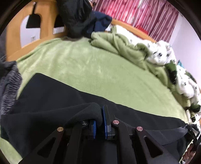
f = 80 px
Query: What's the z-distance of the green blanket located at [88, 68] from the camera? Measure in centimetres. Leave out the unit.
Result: 30.1
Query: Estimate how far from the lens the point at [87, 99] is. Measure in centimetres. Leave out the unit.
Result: 19.9
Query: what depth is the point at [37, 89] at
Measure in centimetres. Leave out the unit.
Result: 15.7
